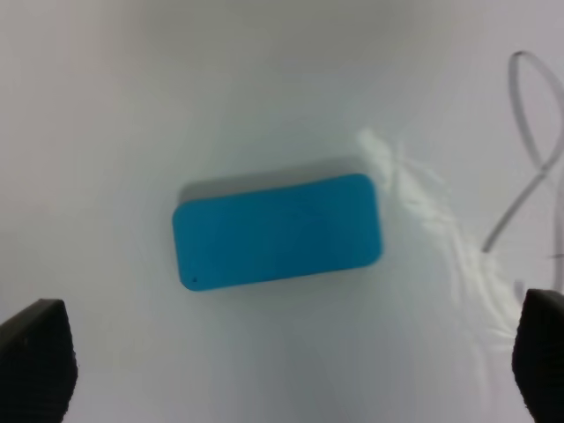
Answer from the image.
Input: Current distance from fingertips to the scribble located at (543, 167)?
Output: Approximately 0.192m
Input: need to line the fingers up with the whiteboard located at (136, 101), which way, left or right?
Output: Left
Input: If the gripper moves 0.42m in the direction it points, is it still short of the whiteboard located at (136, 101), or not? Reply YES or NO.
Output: NO
